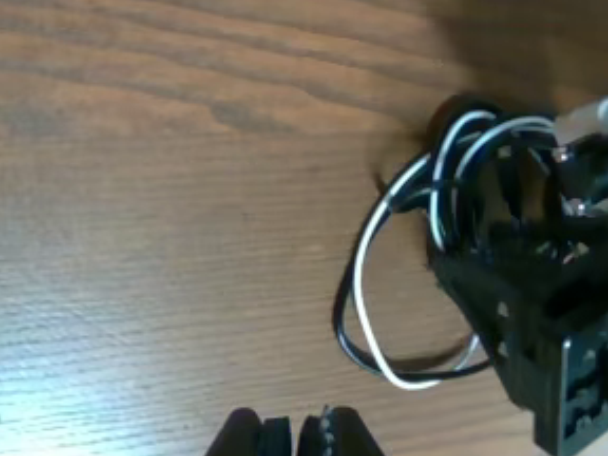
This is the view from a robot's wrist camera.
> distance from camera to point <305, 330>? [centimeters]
32.1 centimeters
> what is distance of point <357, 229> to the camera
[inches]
12.8 inches
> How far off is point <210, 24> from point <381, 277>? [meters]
0.144 meters
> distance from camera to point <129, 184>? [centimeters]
27.3 centimeters
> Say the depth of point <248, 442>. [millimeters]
82 millimeters
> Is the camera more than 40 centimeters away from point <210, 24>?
no
